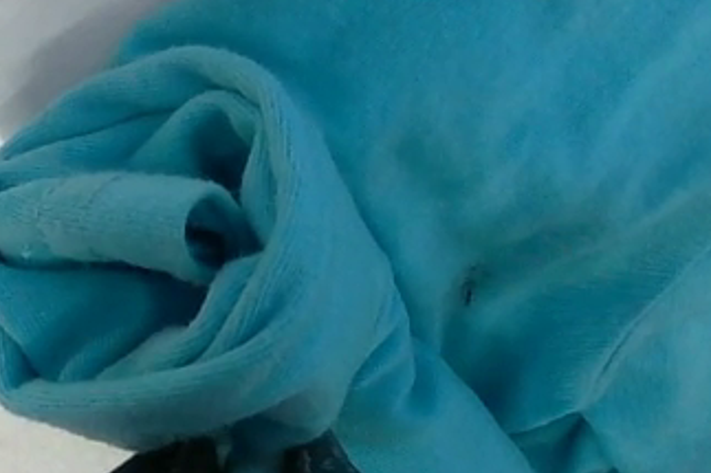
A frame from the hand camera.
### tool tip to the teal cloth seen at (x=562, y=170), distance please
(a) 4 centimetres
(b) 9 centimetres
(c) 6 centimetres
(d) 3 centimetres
c

